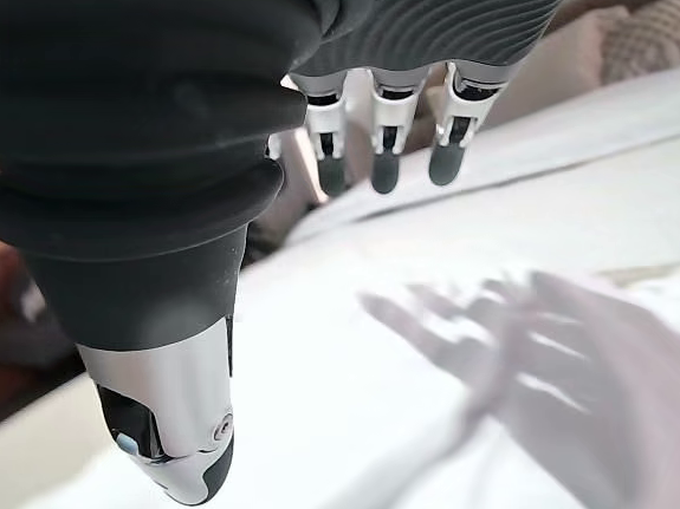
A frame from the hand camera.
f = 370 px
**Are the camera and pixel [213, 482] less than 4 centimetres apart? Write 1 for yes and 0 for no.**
0

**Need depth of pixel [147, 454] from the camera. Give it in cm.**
Around 7.3 centimetres.

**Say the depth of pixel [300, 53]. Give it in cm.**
Somewhere near 6.7 centimetres.

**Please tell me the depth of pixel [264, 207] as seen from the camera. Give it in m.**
I'd estimate 0.068 metres.

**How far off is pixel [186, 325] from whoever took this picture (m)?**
Roughly 0.064 metres.

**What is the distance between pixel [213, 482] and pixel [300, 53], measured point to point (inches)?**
Best guess: 3.7 inches.

